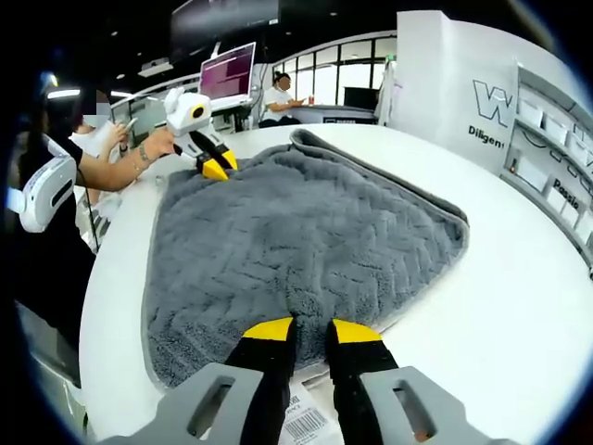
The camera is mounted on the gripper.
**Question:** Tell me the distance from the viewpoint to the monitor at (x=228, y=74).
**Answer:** about 54.3 cm

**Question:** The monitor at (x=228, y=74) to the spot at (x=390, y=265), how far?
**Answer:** about 84.5 cm

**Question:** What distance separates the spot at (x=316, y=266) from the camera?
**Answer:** about 14.5 cm

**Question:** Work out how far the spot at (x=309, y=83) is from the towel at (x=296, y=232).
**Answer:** about 580.4 cm

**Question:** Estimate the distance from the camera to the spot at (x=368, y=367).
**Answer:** about 6.1 cm

